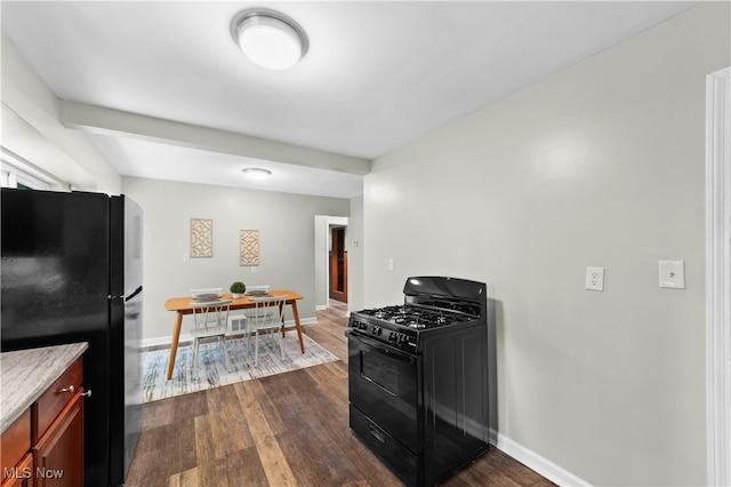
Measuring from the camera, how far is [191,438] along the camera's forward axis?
7.41 ft

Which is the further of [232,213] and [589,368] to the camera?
[232,213]

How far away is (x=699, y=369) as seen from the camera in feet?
4.38

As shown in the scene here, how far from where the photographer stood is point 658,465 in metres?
1.45

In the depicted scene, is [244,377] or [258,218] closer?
[244,377]

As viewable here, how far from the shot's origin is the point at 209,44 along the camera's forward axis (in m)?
1.57

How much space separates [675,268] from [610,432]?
92 centimetres

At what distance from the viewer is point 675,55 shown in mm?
1405

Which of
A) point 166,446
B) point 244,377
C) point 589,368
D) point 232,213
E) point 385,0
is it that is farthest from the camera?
point 232,213

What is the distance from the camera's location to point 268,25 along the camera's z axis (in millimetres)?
1381

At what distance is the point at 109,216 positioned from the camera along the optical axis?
1705 mm

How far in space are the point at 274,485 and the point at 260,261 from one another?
3.95 metres

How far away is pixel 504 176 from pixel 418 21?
1166 millimetres

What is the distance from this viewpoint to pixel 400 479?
184 centimetres

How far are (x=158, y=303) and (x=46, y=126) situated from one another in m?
3.25

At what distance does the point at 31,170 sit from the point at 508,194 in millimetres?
3520

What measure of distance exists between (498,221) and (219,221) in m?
4.37

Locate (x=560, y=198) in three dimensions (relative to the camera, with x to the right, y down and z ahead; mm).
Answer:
(1168, -271, 1837)

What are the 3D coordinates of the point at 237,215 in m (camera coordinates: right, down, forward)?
(-2.16, -0.47, 5.15)

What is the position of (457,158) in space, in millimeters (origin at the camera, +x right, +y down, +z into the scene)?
(750, -694, 2498)

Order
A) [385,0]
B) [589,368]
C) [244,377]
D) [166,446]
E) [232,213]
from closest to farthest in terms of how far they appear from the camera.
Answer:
[385,0]
[589,368]
[166,446]
[244,377]
[232,213]

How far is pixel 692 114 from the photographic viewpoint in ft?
4.43
